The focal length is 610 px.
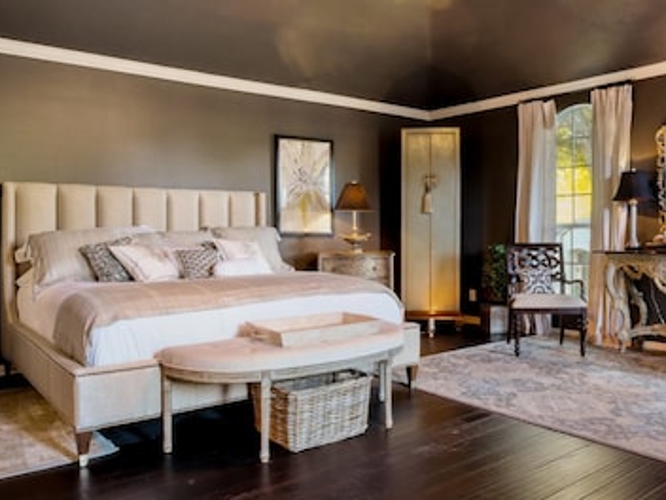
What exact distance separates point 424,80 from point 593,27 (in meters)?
1.96

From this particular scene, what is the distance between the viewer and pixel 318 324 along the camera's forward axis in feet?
10.9

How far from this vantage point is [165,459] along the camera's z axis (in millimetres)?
2894

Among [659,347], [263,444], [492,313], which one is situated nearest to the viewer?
[263,444]

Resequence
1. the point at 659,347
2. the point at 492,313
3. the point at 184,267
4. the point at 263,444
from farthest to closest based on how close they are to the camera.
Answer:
the point at 492,313
the point at 659,347
the point at 184,267
the point at 263,444

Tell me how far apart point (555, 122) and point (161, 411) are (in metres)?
4.57

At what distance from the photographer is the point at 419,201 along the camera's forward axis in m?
6.48

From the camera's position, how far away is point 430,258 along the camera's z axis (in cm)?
648

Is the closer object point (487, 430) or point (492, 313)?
point (487, 430)

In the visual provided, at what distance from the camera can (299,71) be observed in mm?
5776

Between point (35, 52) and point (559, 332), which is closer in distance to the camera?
point (35, 52)

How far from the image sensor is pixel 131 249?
13.8 ft

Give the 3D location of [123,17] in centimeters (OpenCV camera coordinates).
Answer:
(-153, -171, 465)

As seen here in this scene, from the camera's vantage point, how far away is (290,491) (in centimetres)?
249

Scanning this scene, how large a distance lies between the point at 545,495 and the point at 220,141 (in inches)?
166

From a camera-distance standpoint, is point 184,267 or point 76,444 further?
point 184,267

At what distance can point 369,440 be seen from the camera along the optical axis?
3.06 metres

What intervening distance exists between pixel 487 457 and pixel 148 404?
5.29ft

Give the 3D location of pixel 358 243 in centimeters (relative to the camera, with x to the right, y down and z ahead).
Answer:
(28, -7, 650)

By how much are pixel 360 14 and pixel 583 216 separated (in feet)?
9.32

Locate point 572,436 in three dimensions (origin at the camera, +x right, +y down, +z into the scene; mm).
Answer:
(1213, 943, 3013)

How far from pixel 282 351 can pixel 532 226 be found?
12.6 feet

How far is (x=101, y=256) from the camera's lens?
419 centimetres
